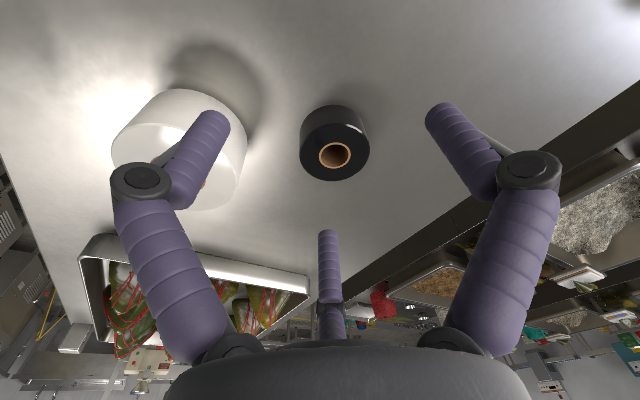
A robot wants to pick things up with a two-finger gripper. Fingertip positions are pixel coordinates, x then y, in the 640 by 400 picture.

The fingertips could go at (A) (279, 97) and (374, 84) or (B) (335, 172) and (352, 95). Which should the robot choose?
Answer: B

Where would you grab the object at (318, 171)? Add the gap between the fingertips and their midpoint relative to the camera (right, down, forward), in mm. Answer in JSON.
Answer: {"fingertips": [[286, 146], [378, 130]], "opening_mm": 78, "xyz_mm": [10, -52, 203]}

